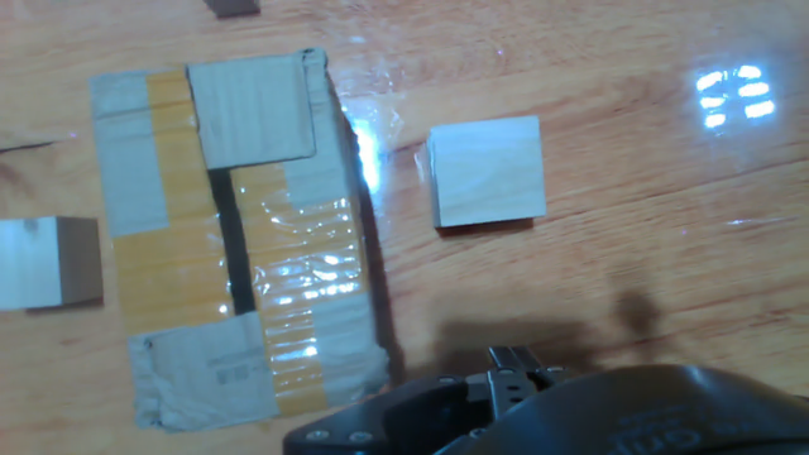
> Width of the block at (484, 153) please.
6.2 cm
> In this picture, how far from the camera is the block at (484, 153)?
31.9 cm
